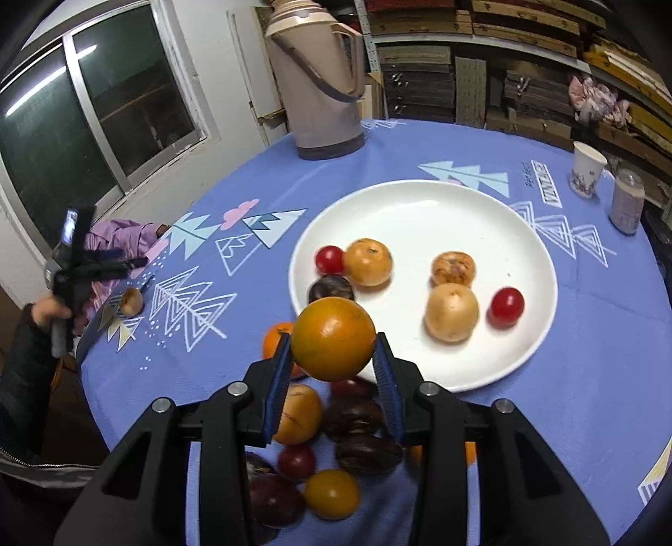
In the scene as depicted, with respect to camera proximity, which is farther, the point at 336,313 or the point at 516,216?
the point at 516,216

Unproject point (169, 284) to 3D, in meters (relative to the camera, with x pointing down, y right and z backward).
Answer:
(0.012, -0.241, -0.329)

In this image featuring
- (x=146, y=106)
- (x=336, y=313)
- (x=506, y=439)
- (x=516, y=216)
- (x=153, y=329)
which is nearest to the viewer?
(x=506, y=439)

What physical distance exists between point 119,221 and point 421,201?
3.235 ft

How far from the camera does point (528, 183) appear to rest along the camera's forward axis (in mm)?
317

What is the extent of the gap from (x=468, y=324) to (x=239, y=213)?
38.6cm

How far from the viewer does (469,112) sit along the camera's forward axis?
99.5cm

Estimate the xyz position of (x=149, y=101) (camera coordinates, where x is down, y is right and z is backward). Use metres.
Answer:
(-0.944, -0.980, -0.880)

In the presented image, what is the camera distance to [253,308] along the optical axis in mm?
265

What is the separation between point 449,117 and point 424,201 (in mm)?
1200

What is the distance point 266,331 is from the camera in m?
0.24

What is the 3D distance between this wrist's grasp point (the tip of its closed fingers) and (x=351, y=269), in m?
0.10

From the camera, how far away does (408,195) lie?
0.30 meters

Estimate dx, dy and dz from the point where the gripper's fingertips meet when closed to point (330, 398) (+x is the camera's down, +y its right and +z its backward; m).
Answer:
(0.059, -0.002, -0.057)

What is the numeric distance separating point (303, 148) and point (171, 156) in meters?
1.07

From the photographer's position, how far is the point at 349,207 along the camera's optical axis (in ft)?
0.98

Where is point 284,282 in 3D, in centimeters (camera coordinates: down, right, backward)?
(0.6, -5.2, -28.3)

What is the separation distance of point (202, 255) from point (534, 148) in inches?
28.02

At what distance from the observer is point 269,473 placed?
126mm

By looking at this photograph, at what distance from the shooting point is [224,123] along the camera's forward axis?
1197mm

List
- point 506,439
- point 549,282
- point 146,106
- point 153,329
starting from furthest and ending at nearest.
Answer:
point 146,106, point 153,329, point 549,282, point 506,439

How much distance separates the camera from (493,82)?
1039 millimetres

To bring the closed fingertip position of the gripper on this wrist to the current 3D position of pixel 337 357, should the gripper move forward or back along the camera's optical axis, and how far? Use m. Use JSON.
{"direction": "back", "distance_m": 0.031}

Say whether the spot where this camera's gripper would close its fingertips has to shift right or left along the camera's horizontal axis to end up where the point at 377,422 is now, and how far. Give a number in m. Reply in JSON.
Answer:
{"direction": "right", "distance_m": 0.028}

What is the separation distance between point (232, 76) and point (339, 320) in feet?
5.35

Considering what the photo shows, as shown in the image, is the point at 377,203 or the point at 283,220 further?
the point at 283,220

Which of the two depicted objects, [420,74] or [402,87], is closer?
[420,74]
